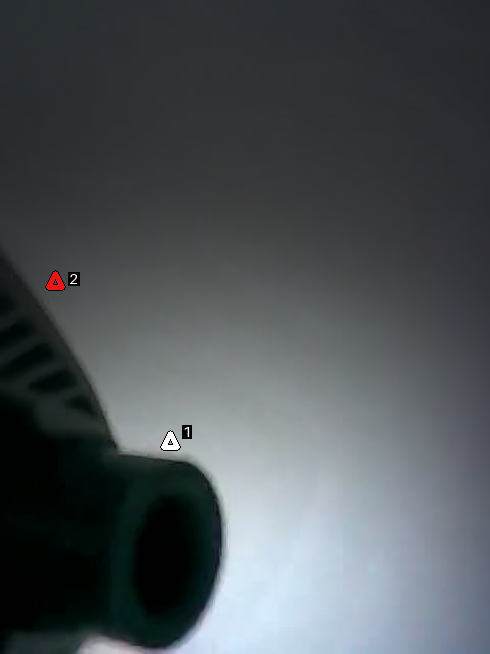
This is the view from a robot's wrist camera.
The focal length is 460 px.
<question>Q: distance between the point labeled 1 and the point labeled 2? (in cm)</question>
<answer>9.1cm</answer>
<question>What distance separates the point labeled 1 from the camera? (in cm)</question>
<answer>22.2cm</answer>
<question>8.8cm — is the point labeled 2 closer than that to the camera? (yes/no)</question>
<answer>No</answer>
